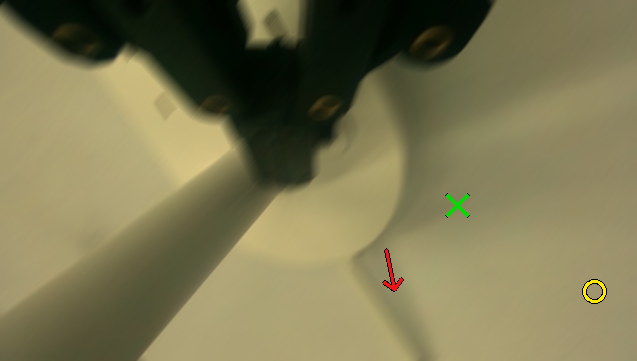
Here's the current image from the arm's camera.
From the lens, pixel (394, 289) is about 17.1 cm away.
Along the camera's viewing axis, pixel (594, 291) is 13.6 cm out.
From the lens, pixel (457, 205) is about 13.9 cm away.
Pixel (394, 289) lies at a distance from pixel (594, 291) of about 8.4 cm.
